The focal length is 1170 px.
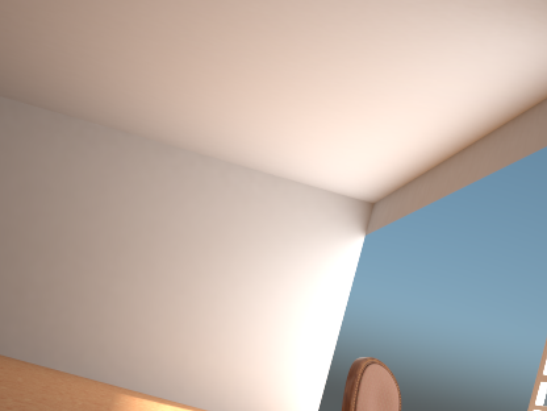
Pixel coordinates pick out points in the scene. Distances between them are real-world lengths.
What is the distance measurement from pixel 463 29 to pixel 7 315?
35.4ft

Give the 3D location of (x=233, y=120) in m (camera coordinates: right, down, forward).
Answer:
(-0.55, -1.14, 16.03)

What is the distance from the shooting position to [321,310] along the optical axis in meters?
19.1

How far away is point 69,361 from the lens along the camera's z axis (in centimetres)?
1854

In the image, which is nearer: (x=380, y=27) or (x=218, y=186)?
(x=380, y=27)

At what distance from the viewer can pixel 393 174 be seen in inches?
657

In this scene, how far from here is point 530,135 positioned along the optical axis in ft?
37.7

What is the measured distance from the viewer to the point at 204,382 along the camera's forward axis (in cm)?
1876

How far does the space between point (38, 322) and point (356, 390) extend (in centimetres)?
1452

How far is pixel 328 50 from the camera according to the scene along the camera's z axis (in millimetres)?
11704

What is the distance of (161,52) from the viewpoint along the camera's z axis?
13.5 m

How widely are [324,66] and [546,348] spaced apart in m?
4.50

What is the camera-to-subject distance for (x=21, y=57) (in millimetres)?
15701

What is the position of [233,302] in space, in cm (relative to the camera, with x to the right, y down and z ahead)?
(-65, 158, 1897)

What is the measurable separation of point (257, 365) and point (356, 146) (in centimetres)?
491

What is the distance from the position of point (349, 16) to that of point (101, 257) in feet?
30.5

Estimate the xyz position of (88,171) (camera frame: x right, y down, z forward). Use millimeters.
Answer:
(-2992, -535, 18961)

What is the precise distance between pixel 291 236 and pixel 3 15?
6984 mm

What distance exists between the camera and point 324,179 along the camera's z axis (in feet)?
60.7
